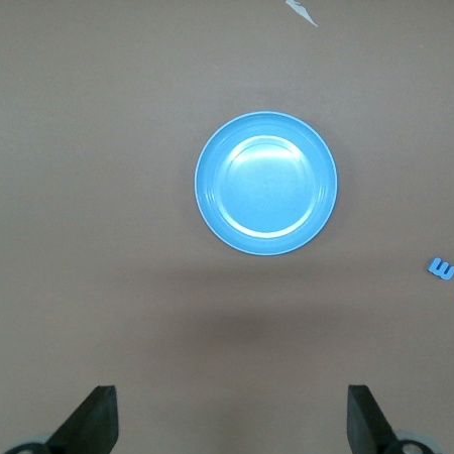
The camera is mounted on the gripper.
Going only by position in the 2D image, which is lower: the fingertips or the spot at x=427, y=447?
the spot at x=427, y=447
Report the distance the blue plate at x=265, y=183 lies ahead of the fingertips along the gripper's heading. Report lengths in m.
0.402
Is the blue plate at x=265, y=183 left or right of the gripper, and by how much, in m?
0.020 to the right
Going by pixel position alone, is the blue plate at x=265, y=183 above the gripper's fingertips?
yes
